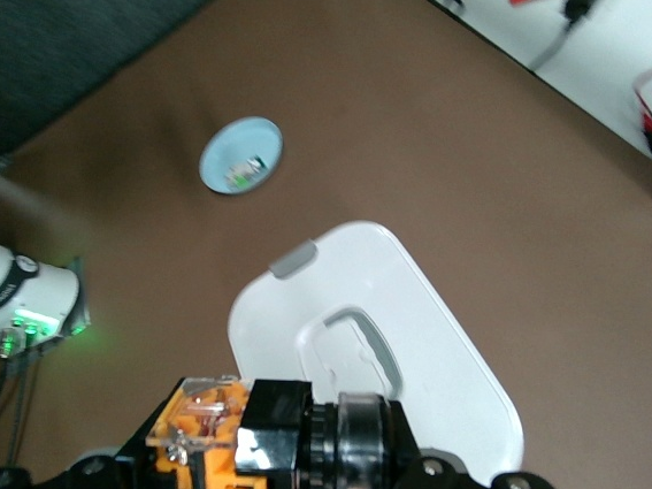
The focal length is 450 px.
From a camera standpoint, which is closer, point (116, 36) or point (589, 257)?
point (589, 257)

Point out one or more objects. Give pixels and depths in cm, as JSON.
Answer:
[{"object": "white box", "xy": [403, 350], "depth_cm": 45.5}, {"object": "orange switch", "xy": [244, 447], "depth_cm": 11.4}]

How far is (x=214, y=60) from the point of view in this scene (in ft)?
3.785

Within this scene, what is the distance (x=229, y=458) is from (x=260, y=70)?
1.057m

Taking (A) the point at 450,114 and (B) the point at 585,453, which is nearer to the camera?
(B) the point at 585,453

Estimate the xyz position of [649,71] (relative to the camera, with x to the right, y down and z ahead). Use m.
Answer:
(0.482, -0.257, 0.681)

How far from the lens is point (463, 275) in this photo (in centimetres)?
63.4

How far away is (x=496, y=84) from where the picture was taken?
778 millimetres

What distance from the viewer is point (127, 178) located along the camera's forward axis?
1050 millimetres

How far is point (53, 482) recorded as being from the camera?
0.109m

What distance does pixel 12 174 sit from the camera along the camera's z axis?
4.207 feet

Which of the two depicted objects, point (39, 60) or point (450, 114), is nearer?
point (450, 114)

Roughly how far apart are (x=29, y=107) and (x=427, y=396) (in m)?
1.421

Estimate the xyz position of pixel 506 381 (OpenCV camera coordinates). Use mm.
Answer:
(223, 169, 548)

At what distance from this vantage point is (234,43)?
115.7 centimetres

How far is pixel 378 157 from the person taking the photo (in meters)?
0.796

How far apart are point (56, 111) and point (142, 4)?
16.27 inches

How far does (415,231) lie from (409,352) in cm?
28.3
